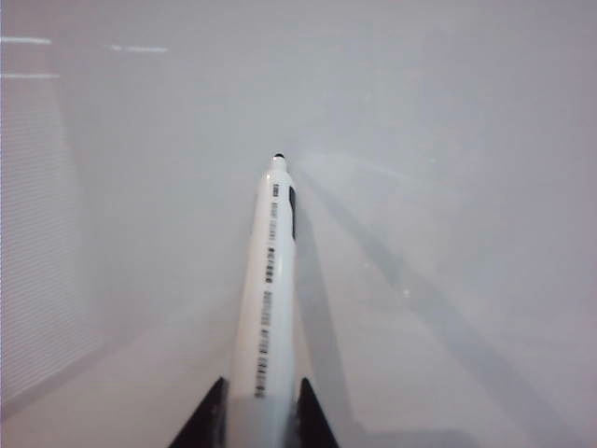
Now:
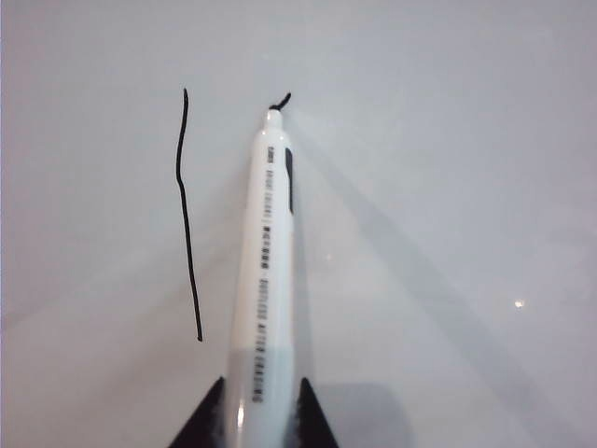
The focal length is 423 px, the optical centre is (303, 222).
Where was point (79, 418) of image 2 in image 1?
out of view
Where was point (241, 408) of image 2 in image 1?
moved
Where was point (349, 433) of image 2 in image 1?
out of view
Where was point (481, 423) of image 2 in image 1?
out of view
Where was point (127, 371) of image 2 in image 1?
hidden
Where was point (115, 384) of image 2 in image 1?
hidden
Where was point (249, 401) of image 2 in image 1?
moved
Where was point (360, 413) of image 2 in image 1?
out of view
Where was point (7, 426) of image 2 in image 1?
out of view
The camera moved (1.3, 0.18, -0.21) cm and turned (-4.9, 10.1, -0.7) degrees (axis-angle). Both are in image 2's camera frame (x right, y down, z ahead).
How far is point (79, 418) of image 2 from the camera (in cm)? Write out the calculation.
In image 1: out of view, so can't triangulate
Depth by eye ≈ 27.9 cm
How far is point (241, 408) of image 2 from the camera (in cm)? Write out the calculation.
In image 1: it moved, so can't triangulate
Depth by eye ≈ 8.6 cm
